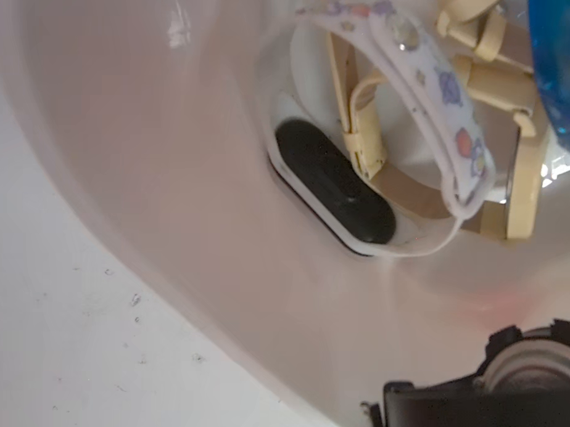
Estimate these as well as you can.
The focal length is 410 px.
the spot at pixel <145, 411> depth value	25cm
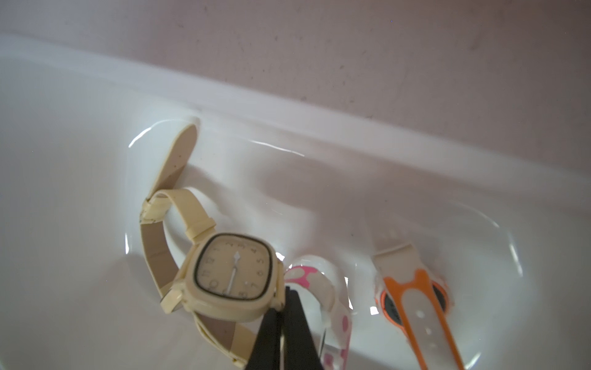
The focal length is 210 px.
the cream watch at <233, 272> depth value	8cm
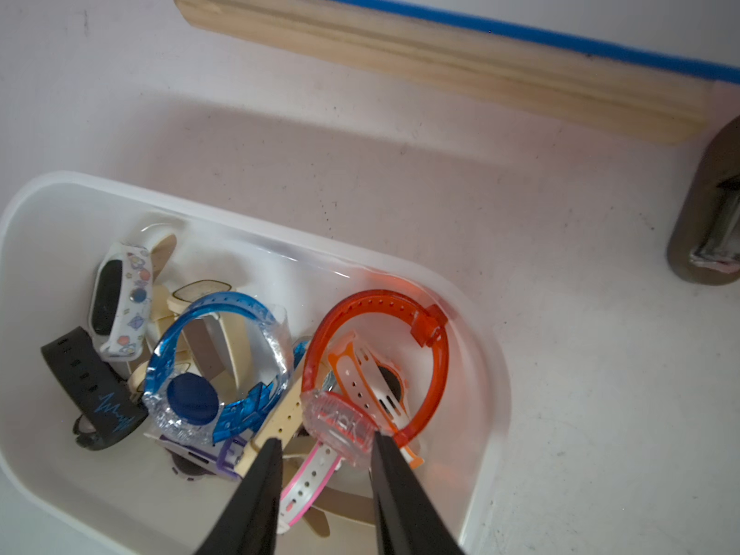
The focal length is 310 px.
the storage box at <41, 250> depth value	16cm
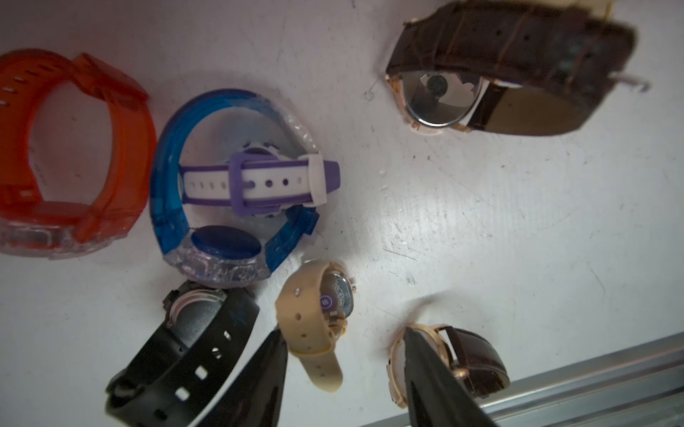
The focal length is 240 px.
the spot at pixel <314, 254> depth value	14cm
